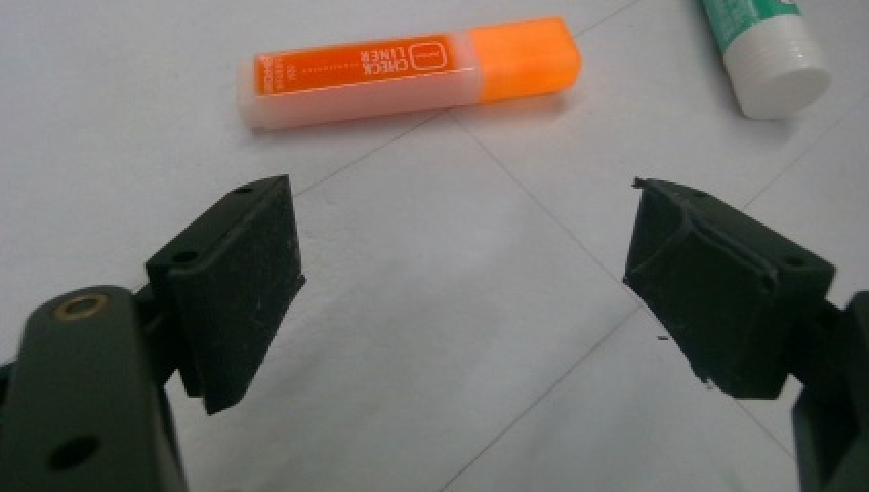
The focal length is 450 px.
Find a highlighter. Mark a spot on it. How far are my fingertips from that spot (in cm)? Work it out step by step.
Where the fingertips would meet: pixel (454, 226), depth: about 10.8 cm
Highlighter: pixel (484, 64), depth: about 14.7 cm
Ahead = object depth - fingertip depth = 14.7 - 10.8 = 3.9 cm
Right of the fingertips: about 1.2 cm
Down from the fingertips: about -5.6 cm
Total distance = sqrt(ahead^2 + right^2 + down^2) = sqrt(3.9^2 + 1.2^2 + (-5.6)^2) = 6.9 cm
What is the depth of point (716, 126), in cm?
16.5
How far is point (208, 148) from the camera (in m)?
0.148
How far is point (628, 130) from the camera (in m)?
0.162
